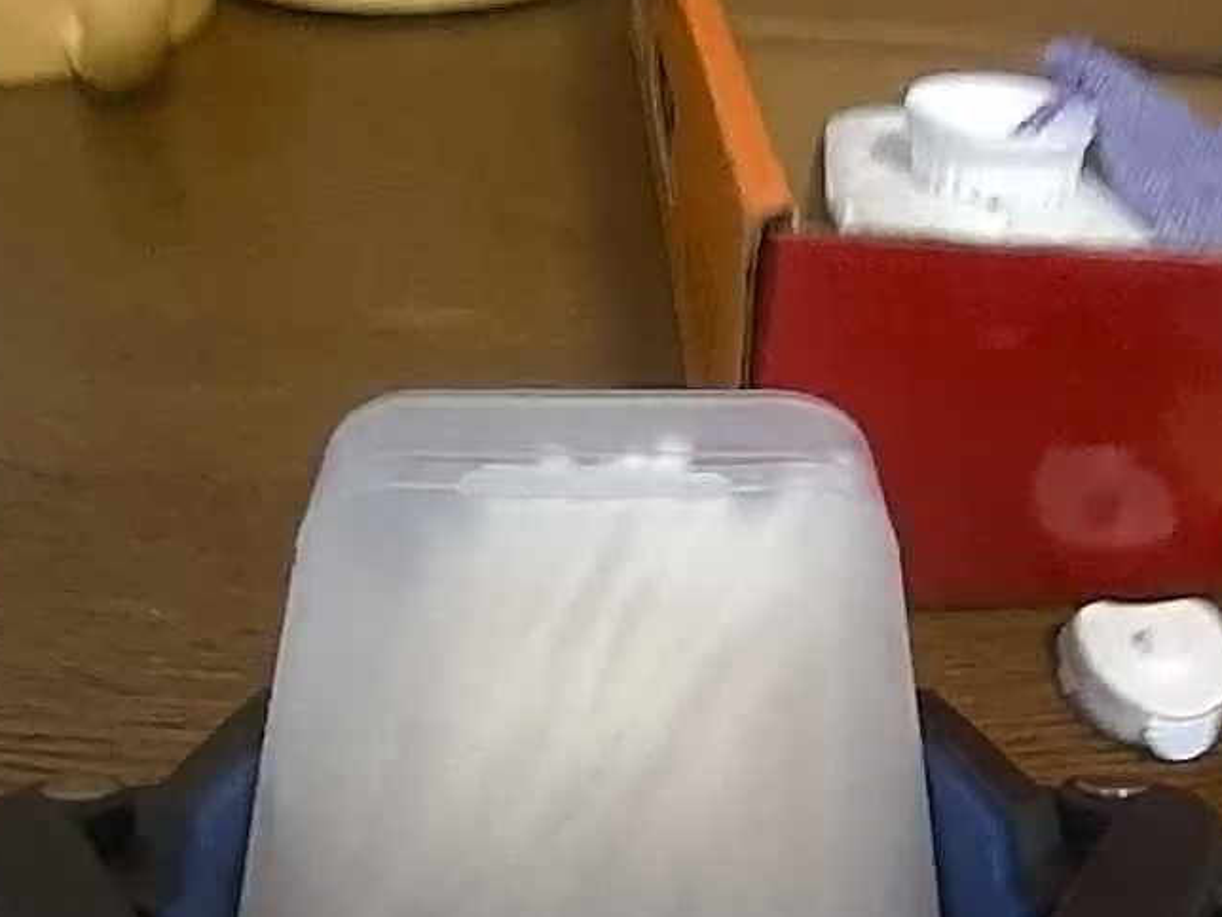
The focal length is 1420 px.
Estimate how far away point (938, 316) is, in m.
0.18
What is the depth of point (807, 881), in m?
0.11
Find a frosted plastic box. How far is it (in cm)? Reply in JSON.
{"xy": [594, 739], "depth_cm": 11.8}
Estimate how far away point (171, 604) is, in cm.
21.8
